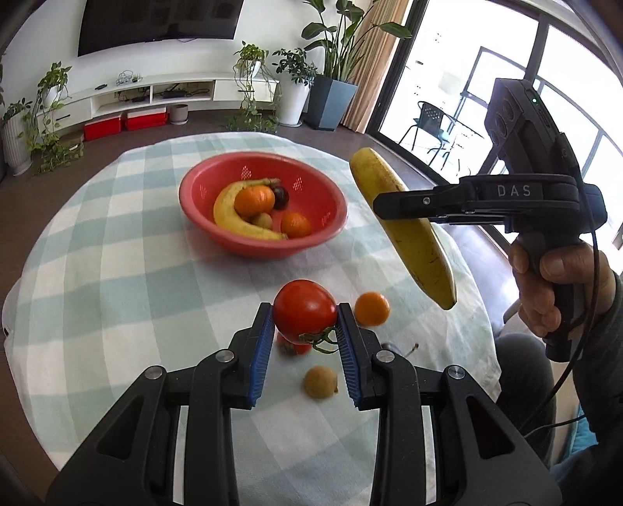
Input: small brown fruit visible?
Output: yes
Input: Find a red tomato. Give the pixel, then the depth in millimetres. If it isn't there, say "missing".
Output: (304,310), 109 mm
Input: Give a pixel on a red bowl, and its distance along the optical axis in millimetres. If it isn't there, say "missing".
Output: (218,230), 202 mm
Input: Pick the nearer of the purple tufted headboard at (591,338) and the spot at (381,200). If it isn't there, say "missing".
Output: missing
